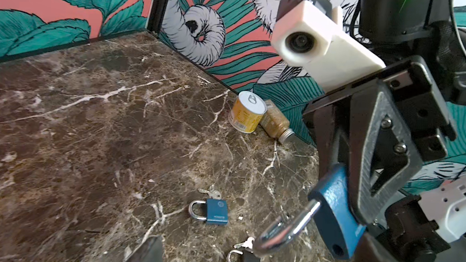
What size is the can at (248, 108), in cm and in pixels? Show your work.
Actual span ≈ 9.2 cm
Opposite edges: (235, 128), (257, 95)
Apparent span = √((257 - 235)² + (128 - 95)²) = 40 px
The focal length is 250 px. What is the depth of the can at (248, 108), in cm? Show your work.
Distance from the camera = focal length · actual span / apparent span = 250 · 9.2 / 40 = 57.5 cm
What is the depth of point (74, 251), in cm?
28.3
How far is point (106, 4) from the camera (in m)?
0.60
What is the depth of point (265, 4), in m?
0.67
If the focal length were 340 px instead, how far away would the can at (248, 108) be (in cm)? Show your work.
Distance from the camera = focal length · actual span / apparent span = 340 · 9.2 / 40 = 78.2 cm
